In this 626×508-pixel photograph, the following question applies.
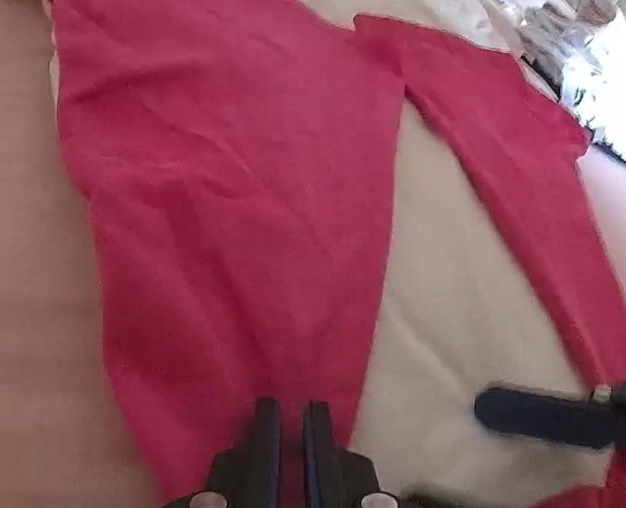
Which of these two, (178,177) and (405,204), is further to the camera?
(405,204)

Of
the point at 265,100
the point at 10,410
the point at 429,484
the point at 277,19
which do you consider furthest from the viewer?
the point at 277,19

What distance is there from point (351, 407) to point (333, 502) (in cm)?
6.1

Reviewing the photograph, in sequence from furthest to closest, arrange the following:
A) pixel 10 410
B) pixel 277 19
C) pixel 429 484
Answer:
pixel 277 19, pixel 429 484, pixel 10 410

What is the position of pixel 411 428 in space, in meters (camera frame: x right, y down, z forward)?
(0.033, 0.057, 0.142)

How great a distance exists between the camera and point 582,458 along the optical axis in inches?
6.74

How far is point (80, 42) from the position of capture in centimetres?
16.2

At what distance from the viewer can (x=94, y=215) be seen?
12.5 centimetres

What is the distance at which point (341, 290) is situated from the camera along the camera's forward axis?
156 millimetres

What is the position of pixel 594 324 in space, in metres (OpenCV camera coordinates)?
(0.165, 0.038, 0.231)

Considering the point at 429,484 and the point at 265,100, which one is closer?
the point at 429,484

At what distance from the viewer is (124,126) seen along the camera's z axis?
0.152 m

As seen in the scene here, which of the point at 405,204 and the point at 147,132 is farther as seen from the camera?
the point at 405,204

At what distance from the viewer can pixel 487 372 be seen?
0.565 feet

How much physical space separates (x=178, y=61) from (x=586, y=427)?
8.55 inches

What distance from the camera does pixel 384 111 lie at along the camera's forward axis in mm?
246

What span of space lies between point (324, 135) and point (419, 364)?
0.107 meters

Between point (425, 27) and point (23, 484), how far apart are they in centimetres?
42.1

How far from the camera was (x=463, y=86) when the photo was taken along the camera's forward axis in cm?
32.8

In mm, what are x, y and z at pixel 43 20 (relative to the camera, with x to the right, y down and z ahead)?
(-130, -119, 178)

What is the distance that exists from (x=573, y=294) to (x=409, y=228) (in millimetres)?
118

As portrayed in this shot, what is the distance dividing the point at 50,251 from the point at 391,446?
121 millimetres

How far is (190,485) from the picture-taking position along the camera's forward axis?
99 mm
